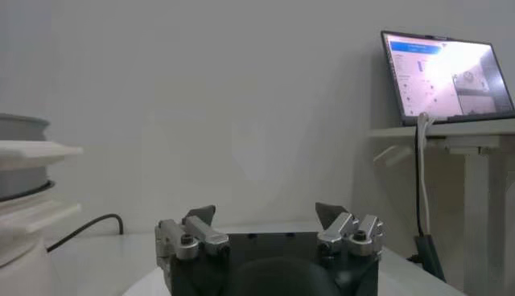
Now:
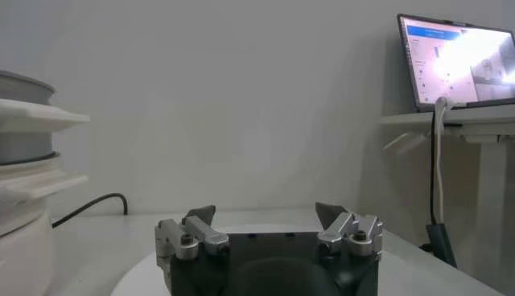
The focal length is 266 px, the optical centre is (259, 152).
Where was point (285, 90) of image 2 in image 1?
[275, 107]
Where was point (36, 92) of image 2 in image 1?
[31, 129]
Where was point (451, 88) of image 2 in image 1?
[435, 100]
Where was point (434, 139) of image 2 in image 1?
[417, 153]
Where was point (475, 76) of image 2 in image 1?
[458, 88]
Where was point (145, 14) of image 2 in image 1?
[137, 40]
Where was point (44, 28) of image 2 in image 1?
[40, 56]
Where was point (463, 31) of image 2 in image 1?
[444, 45]
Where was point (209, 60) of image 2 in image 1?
[200, 81]
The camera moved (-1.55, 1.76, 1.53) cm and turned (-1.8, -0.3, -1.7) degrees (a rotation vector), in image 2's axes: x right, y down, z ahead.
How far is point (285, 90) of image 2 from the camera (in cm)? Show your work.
In image 1: (275, 107)
Lens distortion: small
With the camera's turn undone = (275, 107) rotated by (1.8, 0.3, 1.7) degrees = (278, 99)
Shift in y = 99 - 90 = 9 px, too small to triangulate
Estimated depth ~ 61.4 cm
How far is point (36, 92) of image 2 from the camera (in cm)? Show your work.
In image 1: (31, 129)
Lens distortion: small
With the camera's turn undone = (31, 129) rotated by (1.8, 0.3, 1.7) degrees = (33, 114)
Shift in y = 114 - 92 = 22 px
Pixels from centre = 114 - 152 = -38 px
Depth = (focal length * move down - pixels from centre * move ahead) / shift = (266 * 1.76 - (-38) * 1.53) / 22 = (468.16 - (-58.14)) / 22 = 526.3 / 22 = 23.9 cm
